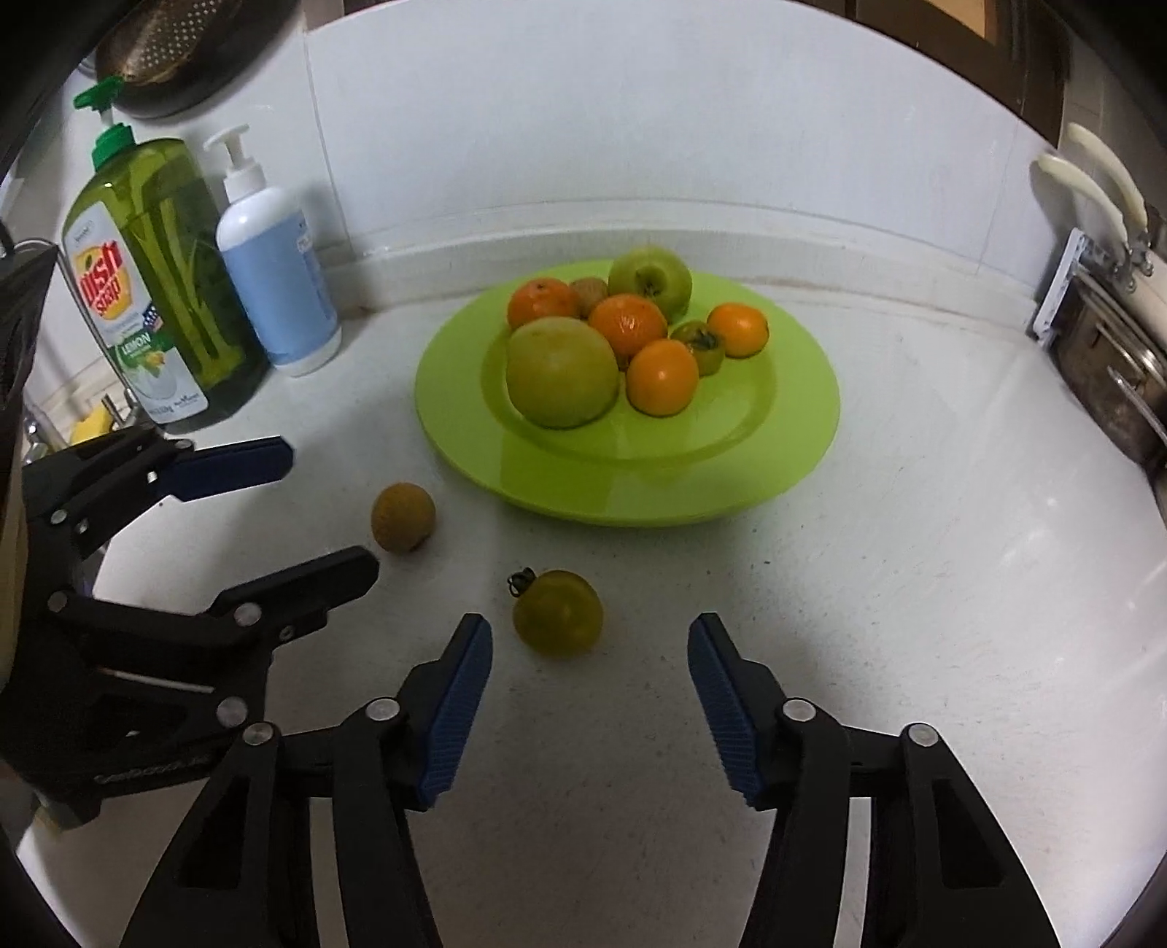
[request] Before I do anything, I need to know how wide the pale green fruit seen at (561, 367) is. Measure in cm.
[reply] roughly 4.8 cm
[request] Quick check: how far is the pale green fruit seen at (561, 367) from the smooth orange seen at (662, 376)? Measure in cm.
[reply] About 4.7 cm.
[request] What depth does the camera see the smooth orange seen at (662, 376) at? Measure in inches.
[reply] Approximately 7.7 in.
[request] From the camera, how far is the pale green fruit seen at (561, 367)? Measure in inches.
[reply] It's about 7.1 in away.
